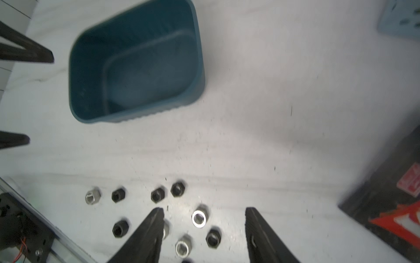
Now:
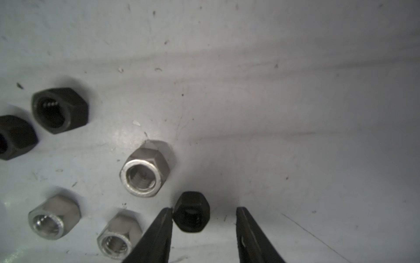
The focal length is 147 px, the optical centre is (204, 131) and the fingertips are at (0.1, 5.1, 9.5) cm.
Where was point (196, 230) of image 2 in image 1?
[215, 246]
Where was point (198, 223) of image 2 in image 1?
[217, 244]
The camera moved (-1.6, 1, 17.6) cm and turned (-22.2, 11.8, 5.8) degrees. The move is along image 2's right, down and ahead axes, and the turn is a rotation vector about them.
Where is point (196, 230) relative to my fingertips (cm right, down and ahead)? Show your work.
Same point in image 1: (215, 246)
Lens distortion: small, but non-square pixels can throw off triangulation
Estimated depth ≈ 8.9 cm
Right of the camera ≈ -0.5 cm
Down from the camera ≈ 5.6 cm
Offset = (right, down, depth) − fingertips = (-0.5, 5.6, 8.9) − (0.1, 5.1, 9.5) = (-0.6, 0.5, -0.6) cm
Is that point where the fingertips would close? yes
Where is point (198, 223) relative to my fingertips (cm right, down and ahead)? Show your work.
Same point in image 1: (217, 244)
Lens distortion: small, but non-square pixels can throw off triangulation
Estimated depth ≈ 9.0 cm
Right of the camera ≈ -0.4 cm
Down from the camera ≈ 5.2 cm
Offset = (right, down, depth) − fingertips = (-0.4, 5.2, 9.0) − (0.1, 5.1, 9.5) = (-0.5, 0.1, -0.5) cm
Is that point where the fingertips would close? yes
